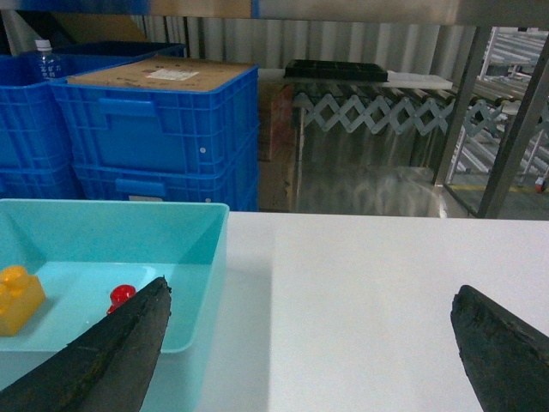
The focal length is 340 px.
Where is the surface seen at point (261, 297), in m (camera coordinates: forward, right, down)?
(0.462, -0.022, 0.110)

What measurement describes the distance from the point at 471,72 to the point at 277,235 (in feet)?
3.28

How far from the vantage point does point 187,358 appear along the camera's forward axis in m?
0.27

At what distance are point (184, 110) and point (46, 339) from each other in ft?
1.32

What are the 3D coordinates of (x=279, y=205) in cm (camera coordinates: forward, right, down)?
(115.1, 0.4, -3.2)

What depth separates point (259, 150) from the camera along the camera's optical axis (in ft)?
3.47

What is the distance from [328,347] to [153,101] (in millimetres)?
489

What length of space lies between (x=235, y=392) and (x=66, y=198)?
586 millimetres

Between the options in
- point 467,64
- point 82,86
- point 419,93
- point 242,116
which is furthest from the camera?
point 419,93

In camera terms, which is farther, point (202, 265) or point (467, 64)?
point (467, 64)

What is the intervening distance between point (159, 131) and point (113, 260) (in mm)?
259

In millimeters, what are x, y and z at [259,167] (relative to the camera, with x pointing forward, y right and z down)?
(1090, -58, -150)

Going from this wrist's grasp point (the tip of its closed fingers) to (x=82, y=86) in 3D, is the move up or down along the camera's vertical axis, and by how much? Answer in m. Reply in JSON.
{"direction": "up", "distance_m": 0.254}

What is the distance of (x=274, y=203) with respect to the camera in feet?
3.77

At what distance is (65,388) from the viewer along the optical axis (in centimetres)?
6.2

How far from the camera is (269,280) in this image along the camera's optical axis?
0.49 meters

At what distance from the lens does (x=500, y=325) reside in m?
0.08

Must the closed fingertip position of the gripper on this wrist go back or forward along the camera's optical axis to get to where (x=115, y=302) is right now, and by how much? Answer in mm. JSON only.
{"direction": "forward", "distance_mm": 265}

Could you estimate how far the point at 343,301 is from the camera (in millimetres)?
462

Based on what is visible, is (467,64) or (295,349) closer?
(295,349)

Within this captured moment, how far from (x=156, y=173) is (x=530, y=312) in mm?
652

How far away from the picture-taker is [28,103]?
60.9cm

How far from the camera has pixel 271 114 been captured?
1.01 meters

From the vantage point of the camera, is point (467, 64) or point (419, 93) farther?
point (419, 93)

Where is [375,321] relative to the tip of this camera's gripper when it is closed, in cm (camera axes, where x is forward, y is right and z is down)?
(33.3, 11.4, 11.1)

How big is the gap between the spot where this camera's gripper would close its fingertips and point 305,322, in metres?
0.35

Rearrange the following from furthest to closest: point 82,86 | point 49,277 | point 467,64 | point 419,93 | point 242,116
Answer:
point 419,93 → point 467,64 → point 242,116 → point 82,86 → point 49,277
